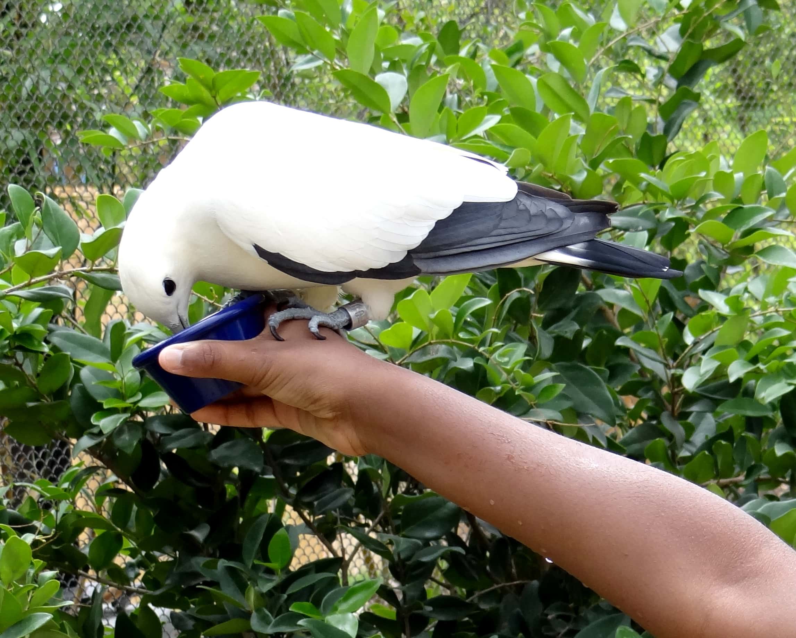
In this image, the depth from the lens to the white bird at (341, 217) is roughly 23.1 inches.
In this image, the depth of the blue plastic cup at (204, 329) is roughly 23.0 inches.
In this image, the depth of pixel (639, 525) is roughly 20.3 inches.
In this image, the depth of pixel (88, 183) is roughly 31.9 inches.
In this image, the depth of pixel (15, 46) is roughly 31.0 inches.
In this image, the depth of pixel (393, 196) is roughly 23.7 inches.
